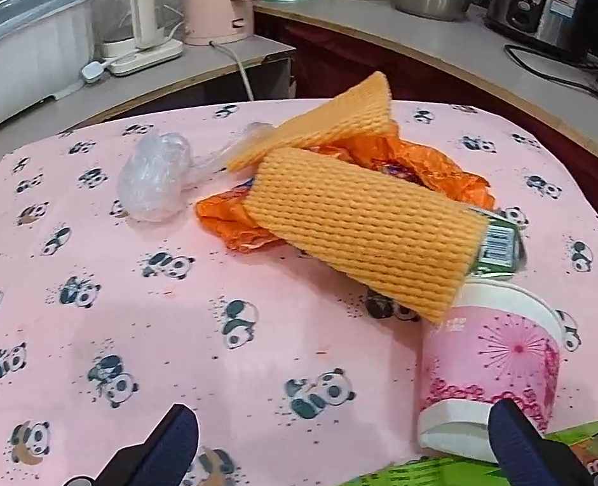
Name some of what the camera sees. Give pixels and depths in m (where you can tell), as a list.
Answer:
- orange wrapper (422,167): 0.313 m
- crumpled clear plastic bag (152,180)
- table (40,288): 0.254 m
- yellow foam net sleeve (365,231)
- pink paper cup (485,371): 0.159 m

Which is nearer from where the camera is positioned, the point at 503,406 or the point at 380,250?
the point at 503,406

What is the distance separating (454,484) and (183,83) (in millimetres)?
626

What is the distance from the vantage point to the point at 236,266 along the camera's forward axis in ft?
0.857

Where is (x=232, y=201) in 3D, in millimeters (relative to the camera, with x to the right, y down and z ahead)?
(-44, -28, 256)

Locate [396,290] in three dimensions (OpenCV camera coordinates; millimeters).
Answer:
(49, 23, 192)

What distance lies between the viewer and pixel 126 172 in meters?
0.275

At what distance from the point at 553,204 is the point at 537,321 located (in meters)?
0.186

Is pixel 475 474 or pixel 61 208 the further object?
pixel 61 208

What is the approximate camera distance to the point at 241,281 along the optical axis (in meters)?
0.252

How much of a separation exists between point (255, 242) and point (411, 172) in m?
0.145

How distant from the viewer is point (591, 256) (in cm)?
25.9

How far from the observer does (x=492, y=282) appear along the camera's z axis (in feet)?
0.626

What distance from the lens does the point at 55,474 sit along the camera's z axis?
6.32 inches

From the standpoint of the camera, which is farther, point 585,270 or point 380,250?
point 585,270

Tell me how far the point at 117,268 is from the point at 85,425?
4.60 inches

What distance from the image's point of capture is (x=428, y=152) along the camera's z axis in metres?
0.325

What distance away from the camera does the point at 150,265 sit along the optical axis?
0.265 metres
